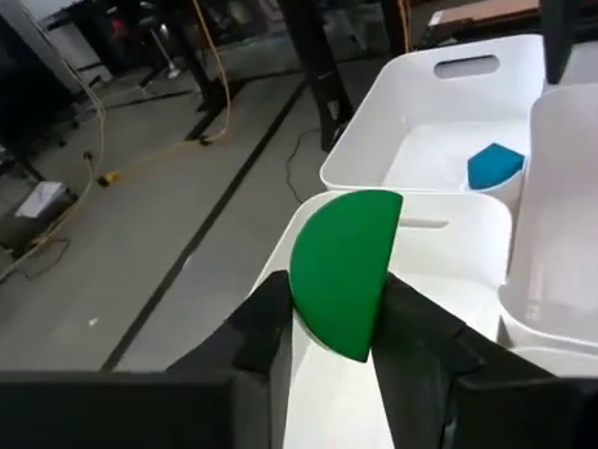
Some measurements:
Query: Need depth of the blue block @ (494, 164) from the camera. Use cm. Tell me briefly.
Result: Somewhere near 32.8 cm.
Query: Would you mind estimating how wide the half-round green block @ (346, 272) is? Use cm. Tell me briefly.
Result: Roughly 2.1 cm.
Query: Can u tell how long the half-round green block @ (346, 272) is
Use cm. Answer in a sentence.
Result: That's around 3.6 cm.
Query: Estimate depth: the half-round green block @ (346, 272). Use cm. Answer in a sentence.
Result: It's 9.2 cm away.
